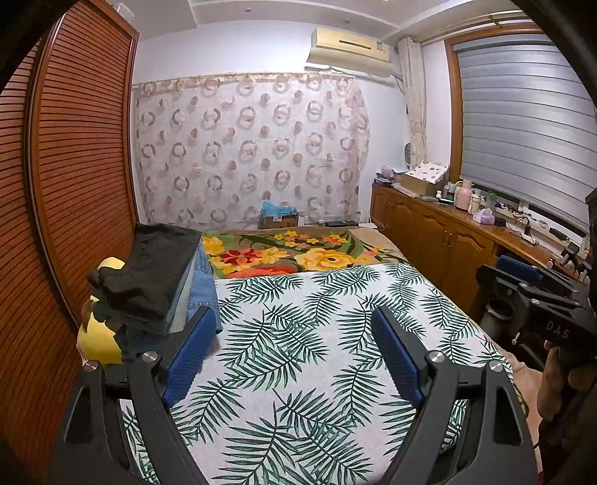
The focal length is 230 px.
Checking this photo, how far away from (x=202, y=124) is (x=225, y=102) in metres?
0.294

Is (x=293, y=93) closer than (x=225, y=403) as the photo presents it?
No

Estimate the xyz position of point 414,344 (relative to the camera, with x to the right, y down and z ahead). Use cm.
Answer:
(4.9, 3.8, 7.8)

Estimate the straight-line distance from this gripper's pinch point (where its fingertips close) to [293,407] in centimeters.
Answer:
21.1

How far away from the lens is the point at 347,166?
6.961 feet

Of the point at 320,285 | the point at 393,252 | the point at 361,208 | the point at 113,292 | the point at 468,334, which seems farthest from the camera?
the point at 361,208

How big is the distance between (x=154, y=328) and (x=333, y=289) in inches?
14.51

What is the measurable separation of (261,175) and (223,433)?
6.805 feet

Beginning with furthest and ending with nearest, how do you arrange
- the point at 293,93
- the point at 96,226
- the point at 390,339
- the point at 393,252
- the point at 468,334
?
the point at 293,93, the point at 393,252, the point at 96,226, the point at 468,334, the point at 390,339

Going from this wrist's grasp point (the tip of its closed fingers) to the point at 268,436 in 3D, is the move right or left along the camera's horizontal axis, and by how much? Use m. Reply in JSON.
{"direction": "left", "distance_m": 0.030}

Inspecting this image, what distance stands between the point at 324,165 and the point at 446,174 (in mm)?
1154

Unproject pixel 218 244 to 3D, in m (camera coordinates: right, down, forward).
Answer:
(-0.452, -0.038, 1.355)

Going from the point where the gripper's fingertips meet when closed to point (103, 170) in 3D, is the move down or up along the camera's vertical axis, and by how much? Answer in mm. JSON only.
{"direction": "up", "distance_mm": 399}

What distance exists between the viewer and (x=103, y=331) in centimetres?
27.6

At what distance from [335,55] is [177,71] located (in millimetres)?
1479

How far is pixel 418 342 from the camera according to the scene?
0.079 m

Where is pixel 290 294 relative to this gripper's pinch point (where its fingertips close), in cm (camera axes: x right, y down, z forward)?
(-0.5, 5.9, 35.5)

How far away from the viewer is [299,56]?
63.54 inches

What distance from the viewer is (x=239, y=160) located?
195.7 centimetres

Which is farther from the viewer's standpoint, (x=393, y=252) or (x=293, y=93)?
(x=293, y=93)

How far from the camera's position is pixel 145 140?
1.653 meters

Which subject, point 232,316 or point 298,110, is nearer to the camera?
point 232,316

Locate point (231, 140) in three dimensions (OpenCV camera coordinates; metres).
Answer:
(-0.556, -0.992, 1.866)

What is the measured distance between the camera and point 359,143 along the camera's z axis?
205.1cm

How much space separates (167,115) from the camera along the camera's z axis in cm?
161.9

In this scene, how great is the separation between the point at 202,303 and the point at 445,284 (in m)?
1.645

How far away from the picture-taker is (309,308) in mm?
448
